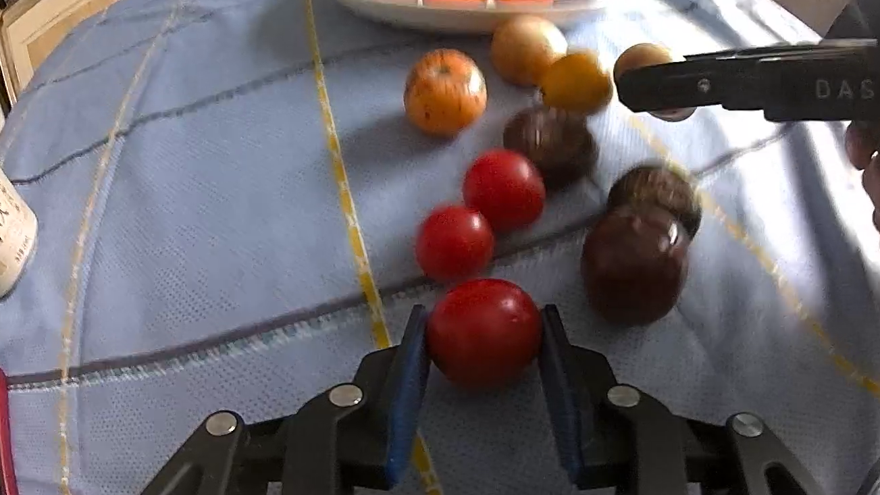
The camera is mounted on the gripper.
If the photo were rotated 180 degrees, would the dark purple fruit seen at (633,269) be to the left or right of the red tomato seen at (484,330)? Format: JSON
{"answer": "left"}

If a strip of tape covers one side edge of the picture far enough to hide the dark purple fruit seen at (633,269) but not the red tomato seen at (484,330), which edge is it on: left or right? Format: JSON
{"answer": "right"}

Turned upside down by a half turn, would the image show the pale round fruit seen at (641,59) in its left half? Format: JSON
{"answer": "yes"}

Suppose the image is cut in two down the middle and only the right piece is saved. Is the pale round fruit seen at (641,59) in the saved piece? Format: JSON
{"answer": "yes"}

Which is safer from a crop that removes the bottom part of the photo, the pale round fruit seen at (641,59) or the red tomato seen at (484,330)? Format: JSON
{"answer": "the pale round fruit"}

